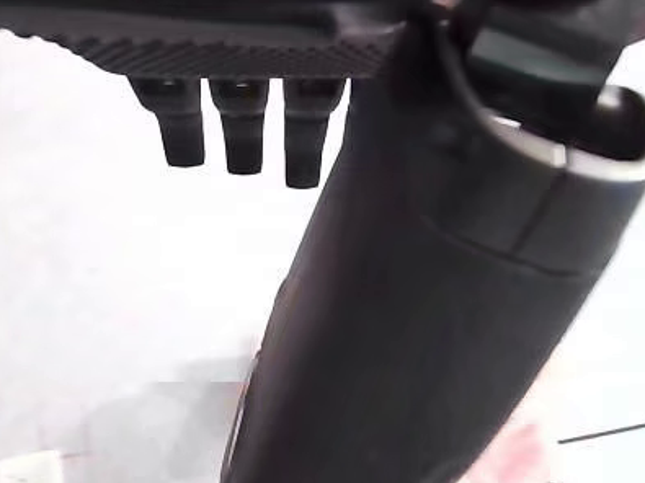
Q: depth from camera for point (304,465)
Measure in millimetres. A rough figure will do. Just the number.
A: 86
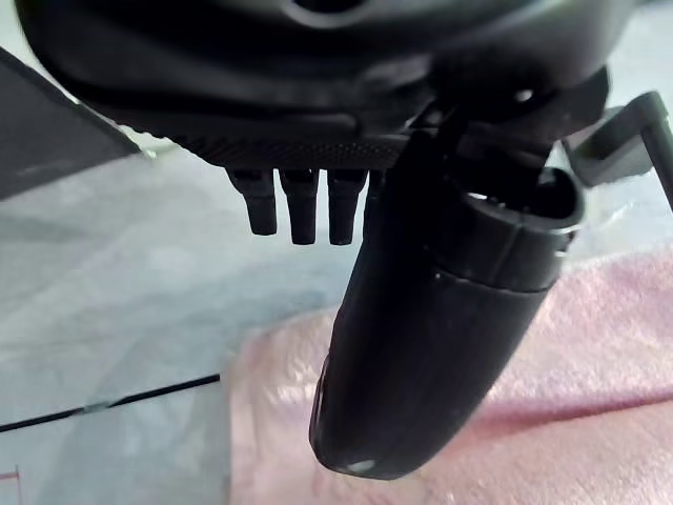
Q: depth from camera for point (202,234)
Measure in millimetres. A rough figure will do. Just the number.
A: 297
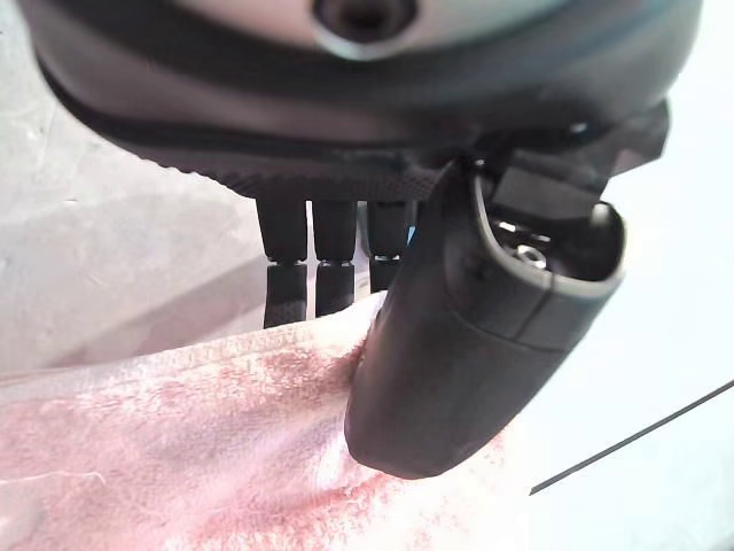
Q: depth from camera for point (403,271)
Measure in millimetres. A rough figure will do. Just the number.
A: 68
